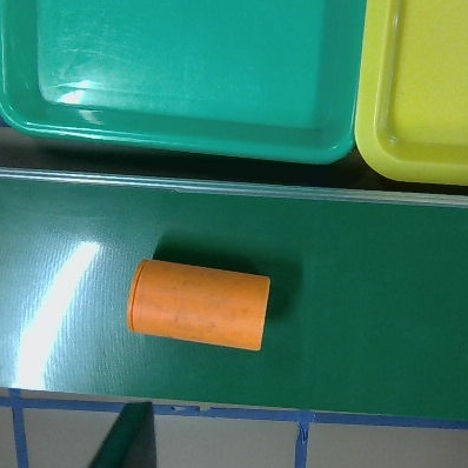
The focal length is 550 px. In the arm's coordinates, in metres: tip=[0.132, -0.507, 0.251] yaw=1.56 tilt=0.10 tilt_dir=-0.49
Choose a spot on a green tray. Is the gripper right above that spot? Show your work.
Green tray: at (181, 40)
Spot straight below the gripper: (309, 247)
Error right in the picture ≈ -0.085 m
Error up in the picture ≈ 0.133 m
Picture right, in the arm's axes = (cos(yaw), sin(yaw)) = (cos(1.56), sin(1.56)) = (0.011, 1.000)
Picture up, in the arm's axes = (-sin(yaw), cos(yaw)) = (-1.000, 0.011)
Move = error right * picture right + error up * picture up = -0.085 * (0.011, 1.000) + 0.133 * (-1.000, 0.011) = (-0.134, -0.084) m
Goal = tip + move = (0.132, -0.507) + (-0.134, -0.084) = (-0.002, -0.591) m
Distance to move = sqrt((-0.134)^2 + (-0.084)^2) = 0.158 m
Lined up (within 0.02 m)? 0.158 >= 0.02, so no
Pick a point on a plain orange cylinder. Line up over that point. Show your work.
Plain orange cylinder: at (188, 302)
Spot straight below the gripper: (309, 247)
Error right in the picture ≈ -0.071 m
Error up in the picture ≈ -0.024 m
Picture right, in the arm's axes = (cos(yaw), sin(yaw)) = (cos(1.56), sin(1.56)) = (0.011, 1.000)
Picture up, in the arm's axes = (-sin(yaw), cos(yaw)) = (-1.000, 0.011)
Move = error right * picture right + error up * picture up = -0.071 * (0.011, 1.000) + (-0.024) * (-1.000, 0.011) = (0.023, -0.071) m
Goal = tip + move = (0.132, -0.507) + (0.023, -0.071) = (0.155, -0.578) m
Distance to move = sqrt(0.023^2 + (-0.071)^2) = 0.075 m
Lined up before the move (within 0.02 m)? 0.075 >= 0.02, so no
